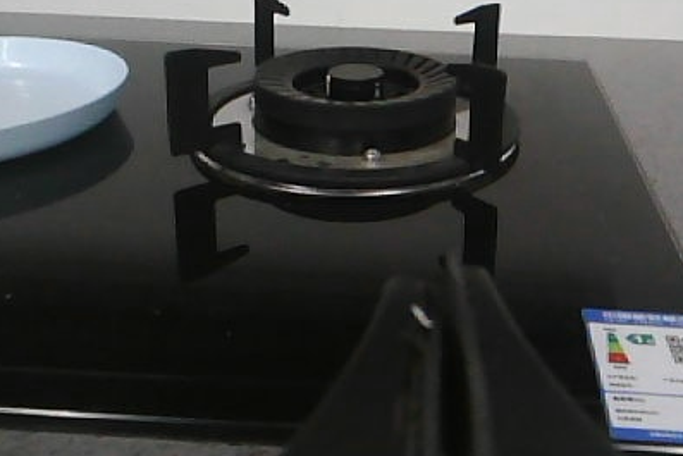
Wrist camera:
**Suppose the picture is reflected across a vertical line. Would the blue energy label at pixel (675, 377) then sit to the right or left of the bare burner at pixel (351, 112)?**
left

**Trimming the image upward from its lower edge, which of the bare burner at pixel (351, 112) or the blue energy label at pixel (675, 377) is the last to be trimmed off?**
the bare burner

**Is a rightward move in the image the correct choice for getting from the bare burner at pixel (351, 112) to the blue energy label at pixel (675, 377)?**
yes

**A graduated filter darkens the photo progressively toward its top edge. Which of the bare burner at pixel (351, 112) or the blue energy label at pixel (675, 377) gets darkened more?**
the bare burner

